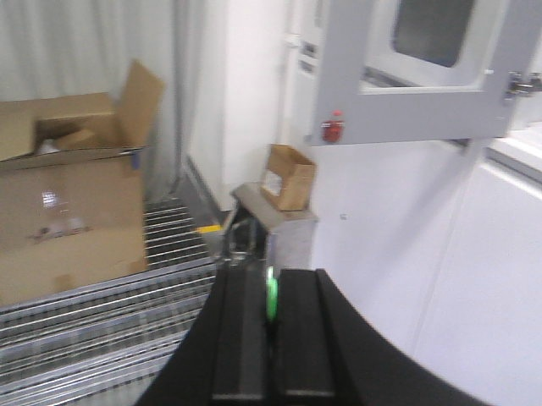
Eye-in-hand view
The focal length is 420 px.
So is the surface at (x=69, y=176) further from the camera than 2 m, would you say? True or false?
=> False
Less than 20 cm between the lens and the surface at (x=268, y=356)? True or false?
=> True
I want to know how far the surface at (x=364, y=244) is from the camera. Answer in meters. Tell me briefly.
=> In this image, the depth of the surface at (x=364, y=244) is roughly 1.315 m.
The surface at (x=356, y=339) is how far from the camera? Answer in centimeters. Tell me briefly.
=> The surface at (x=356, y=339) lies at roughly 8.3 cm from the camera.
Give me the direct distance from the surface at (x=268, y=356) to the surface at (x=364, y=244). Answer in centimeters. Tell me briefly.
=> Straight-line distance, the surface at (x=268, y=356) to the surface at (x=364, y=244): 127.3 cm.
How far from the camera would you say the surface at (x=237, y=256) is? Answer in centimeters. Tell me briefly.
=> The surface at (x=237, y=256) is at a depth of 174.0 cm.
